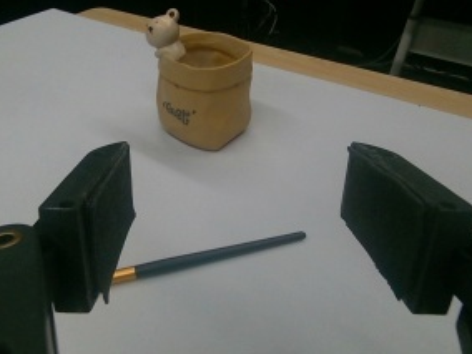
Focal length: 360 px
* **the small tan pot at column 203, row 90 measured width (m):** 0.075
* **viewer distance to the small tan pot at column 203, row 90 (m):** 0.272
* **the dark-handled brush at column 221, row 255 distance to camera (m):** 0.224
